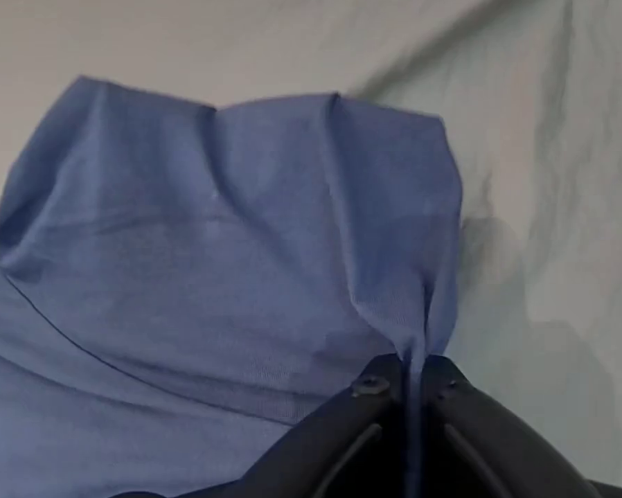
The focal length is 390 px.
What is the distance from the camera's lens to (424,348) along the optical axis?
0.370ft

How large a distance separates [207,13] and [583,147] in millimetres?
219

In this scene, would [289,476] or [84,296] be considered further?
[84,296]

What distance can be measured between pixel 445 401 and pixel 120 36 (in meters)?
0.269

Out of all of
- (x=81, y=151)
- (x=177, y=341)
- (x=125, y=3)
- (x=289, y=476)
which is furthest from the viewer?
(x=125, y=3)

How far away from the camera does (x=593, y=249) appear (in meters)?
0.121

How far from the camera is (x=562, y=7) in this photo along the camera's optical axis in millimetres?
159

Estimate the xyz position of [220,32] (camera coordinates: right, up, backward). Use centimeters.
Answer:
(-5.6, 11.7, -19.7)

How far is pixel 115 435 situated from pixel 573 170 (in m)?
0.213

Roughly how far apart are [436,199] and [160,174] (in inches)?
4.42

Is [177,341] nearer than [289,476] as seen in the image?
No

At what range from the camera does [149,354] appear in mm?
141

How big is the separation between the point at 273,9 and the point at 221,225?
0.131 m

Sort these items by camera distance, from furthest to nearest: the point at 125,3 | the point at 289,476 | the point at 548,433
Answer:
the point at 125,3, the point at 548,433, the point at 289,476

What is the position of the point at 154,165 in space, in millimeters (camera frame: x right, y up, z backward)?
(-68, 33, -160)

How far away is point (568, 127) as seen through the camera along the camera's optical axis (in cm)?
13.7

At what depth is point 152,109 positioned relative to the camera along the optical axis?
0.537ft

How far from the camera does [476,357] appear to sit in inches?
4.77

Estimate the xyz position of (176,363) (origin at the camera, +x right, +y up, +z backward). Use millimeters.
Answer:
(-51, -42, -139)

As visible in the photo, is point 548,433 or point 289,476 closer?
point 289,476

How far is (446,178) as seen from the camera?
0.438ft

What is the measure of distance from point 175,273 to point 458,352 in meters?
0.108

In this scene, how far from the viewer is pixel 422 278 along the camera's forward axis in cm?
12.6
